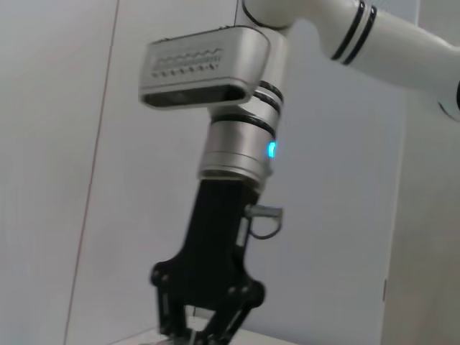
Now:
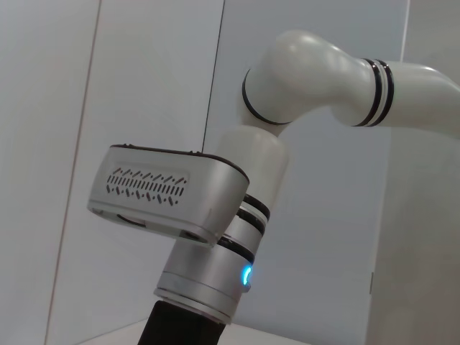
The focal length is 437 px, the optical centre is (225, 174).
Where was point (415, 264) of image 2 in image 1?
[433, 270]
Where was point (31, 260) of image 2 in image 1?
[52, 269]
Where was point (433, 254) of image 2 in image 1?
[450, 260]
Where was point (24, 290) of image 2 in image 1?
[44, 297]
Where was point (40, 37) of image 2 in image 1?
[58, 56]
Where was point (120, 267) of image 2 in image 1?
[136, 275]
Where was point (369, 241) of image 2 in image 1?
[382, 248]
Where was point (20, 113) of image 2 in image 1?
[40, 129]
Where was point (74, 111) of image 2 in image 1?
[91, 126]
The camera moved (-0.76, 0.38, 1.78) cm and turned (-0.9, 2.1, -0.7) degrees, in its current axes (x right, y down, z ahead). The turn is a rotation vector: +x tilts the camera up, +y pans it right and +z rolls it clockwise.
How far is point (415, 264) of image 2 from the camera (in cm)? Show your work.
In image 1: (433, 270)
Lens distortion: small
With the camera's turn undone = (433, 270) rotated by (0.9, -2.1, 0.7) degrees = (412, 264)
Shift in x = 412 − 415 = -3 px, too small to triangulate
Depth by eye ≈ 160.3 cm
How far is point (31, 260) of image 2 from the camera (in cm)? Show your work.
In image 1: (52, 269)
Lens distortion: small
With the camera's turn undone = (52, 269) rotated by (0.9, -2.1, 0.7) degrees = (33, 261)
Shift in x = 33 − 31 = 2 px, too small to triangulate
Depth by eye ≈ 54.5 cm
